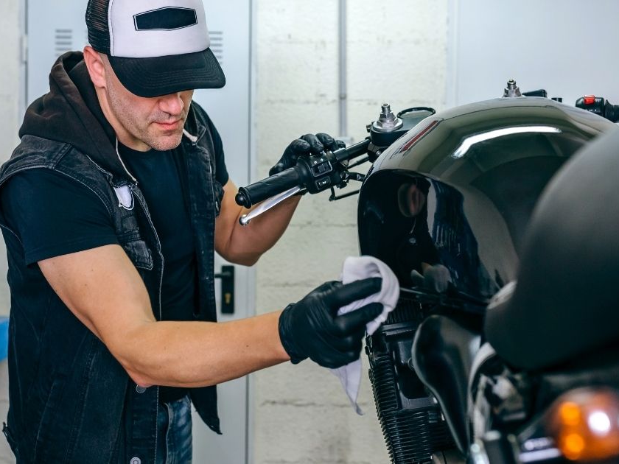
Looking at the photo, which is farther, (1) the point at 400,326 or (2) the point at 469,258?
(1) the point at 400,326

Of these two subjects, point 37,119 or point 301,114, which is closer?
point 37,119

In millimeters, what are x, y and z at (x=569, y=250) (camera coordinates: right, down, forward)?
(140, 10, 405)

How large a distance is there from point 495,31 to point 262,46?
2.26ft

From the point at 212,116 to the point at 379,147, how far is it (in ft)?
4.14

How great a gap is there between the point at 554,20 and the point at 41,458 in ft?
5.93

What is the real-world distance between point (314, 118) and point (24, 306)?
1175 mm

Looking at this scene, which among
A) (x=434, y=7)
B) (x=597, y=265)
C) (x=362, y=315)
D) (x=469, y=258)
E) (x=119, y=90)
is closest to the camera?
(x=597, y=265)

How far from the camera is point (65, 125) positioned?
49.2 inches

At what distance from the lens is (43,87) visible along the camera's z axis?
2.30 meters

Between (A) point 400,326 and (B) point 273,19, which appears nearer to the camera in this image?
(A) point 400,326

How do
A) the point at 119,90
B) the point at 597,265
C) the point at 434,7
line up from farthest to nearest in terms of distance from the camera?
1. the point at 434,7
2. the point at 119,90
3. the point at 597,265

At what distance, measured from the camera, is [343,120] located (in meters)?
2.24

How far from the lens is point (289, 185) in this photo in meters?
1.10

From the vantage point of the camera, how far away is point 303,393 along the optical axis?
2305 mm

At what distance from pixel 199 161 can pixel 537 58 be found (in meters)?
1.23

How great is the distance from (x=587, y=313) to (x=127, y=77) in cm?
95

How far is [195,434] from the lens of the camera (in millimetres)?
2314

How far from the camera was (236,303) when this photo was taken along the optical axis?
90.4 inches

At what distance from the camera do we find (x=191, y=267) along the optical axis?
4.79 feet

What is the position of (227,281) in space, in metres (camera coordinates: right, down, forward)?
(-0.25, 0.15, 2.28)

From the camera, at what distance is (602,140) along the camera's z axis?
0.41 metres

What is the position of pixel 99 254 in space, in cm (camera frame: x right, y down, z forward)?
(-31, 3, 112)
